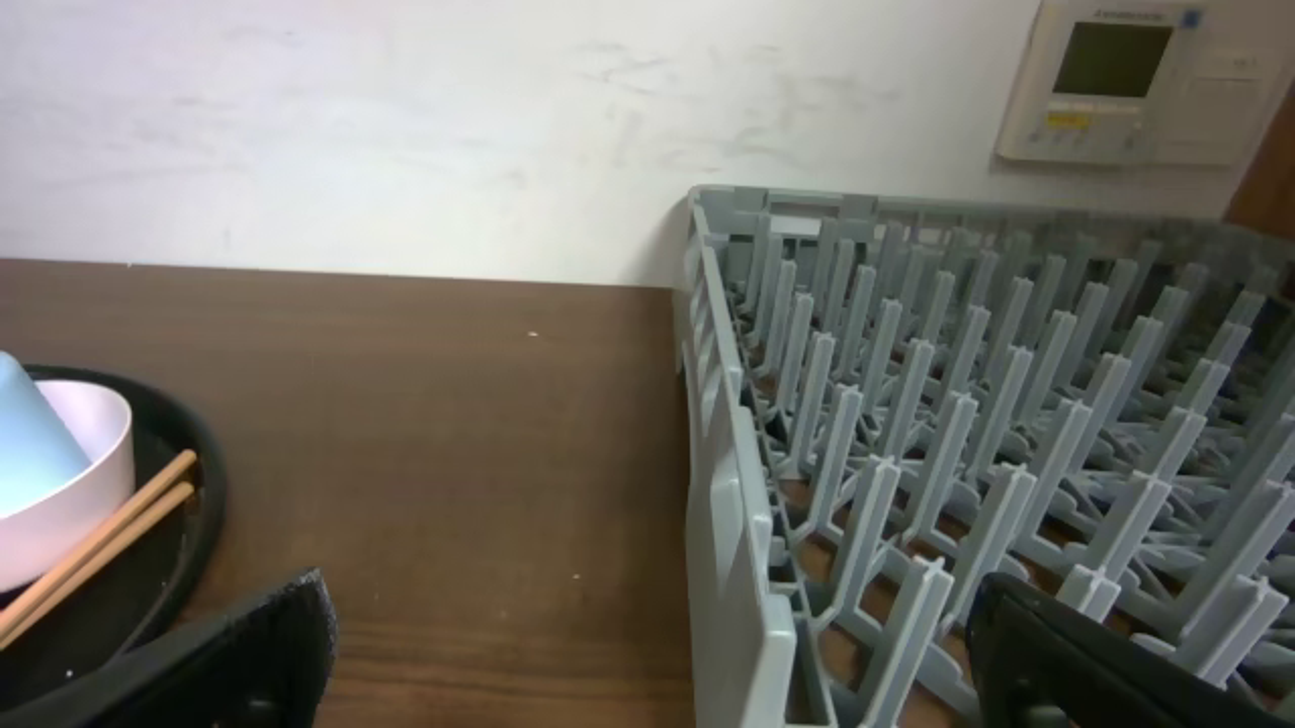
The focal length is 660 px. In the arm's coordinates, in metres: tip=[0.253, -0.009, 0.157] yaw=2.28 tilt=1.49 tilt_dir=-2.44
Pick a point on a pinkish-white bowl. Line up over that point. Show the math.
Pinkish-white bowl: at (51, 522)
Going straight down, the gripper lands: below the picture
Error right in the picture ≈ -0.245 m
Error up in the picture ≈ 0.141 m
Picture right, in the arm's axes = (cos(yaw), sin(yaw)) = (cos(2.28), sin(2.28)) = (-0.651, 0.759)
Picture up, in the arm's axes = (-sin(yaw), cos(yaw)) = (-0.759, -0.651)
Move = error right × picture right + error up × picture up = -0.245 × (-0.651, 0.759) + 0.141 × (-0.759, -0.651) = (0.052, -0.278) m
Target = tip + move = (0.253, -0.009) + (0.052, -0.278) = (0.305, -0.287) m
Distance to move = √(0.052² + (-0.278)²) = 0.283 m
Lined up before moving (within 0.02 m)? 0.283 ≥ 0.02, so no
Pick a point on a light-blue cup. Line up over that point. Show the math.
Light-blue cup: at (43, 458)
Going straight down, the gripper lands: below the picture
Error right in the picture ≈ -0.264 m
Error up in the picture ≈ 0.166 m
Picture right, in the arm's axes = (cos(yaw), sin(yaw)) = (cos(2.28), sin(2.28)) = (-0.651, 0.759)
Picture up, in the arm's axes = (-sin(yaw), cos(yaw)) = (-0.759, -0.651)
Move = error right × picture right + error up × picture up = -0.264 × (-0.651, 0.759) + 0.166 × (-0.759, -0.651) = (0.046, -0.308) m
Target = tip + move = (0.253, -0.009) + (0.046, -0.308) = (0.299, -0.317) m
Distance to move = √(0.046² + (-0.308)²) = 0.311 m
Lined up before moving (within 0.02 m)? 0.311 ≥ 0.02, so no
